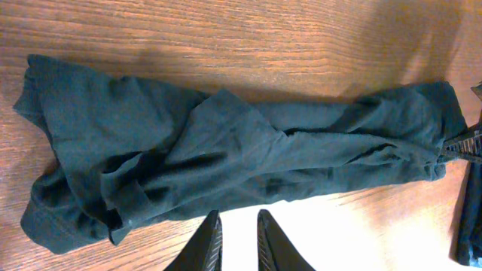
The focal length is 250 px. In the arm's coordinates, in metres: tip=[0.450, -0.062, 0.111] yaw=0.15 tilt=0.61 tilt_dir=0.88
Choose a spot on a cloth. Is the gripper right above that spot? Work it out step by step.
Cloth: at (171, 153)
Spot straight below the gripper: (176, 171)
Gap right in the picture ≈ -0.003 m
Gap up in the picture ≈ 0.015 m
Picture right, in the arm's axes = (cos(yaw), sin(yaw)) = (cos(0.15), sin(0.15)) = (0.989, 0.149)
Picture up, in the arm's axes = (-sin(yaw), cos(yaw)) = (-0.149, 0.989)
Move = gap right × picture right + gap up × picture up = -0.003 × (0.989, 0.149) + 0.015 × (-0.149, 0.989) = (-0.005, 0.014) m
New position = tip + move = (0.450, -0.062) + (-0.005, 0.014) = (0.445, -0.048) m
Length of the move = √((-0.005)² + 0.014²) = 0.015 m
Lined up (within 0.02 m)? 0.015 < 0.02, so yes
